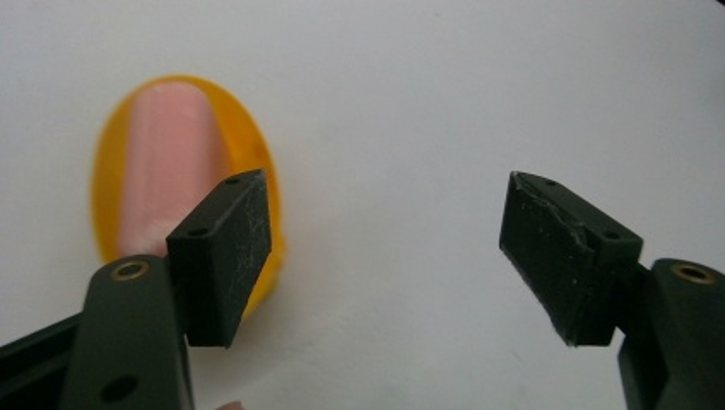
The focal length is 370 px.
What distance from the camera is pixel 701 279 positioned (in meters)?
0.068

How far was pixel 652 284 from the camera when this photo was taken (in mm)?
69

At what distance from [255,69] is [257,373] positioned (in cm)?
20.4

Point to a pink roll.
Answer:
(183, 171)

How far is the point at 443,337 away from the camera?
0.192 metres

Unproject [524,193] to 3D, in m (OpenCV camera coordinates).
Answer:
(0.042, -0.003, 0.097)

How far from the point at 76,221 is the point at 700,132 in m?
0.454

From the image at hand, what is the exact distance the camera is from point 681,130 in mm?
306

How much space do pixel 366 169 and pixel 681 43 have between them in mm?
377

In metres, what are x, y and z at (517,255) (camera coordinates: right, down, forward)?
(0.042, 0.014, 0.101)

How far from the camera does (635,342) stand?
0.070 metres

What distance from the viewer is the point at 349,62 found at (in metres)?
0.288

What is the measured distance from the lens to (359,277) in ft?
0.661

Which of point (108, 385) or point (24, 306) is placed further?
point (24, 306)

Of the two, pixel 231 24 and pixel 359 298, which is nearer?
pixel 359 298

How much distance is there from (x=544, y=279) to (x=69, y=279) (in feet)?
0.680

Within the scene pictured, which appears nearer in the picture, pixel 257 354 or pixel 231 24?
pixel 257 354

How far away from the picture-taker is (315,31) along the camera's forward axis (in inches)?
11.85
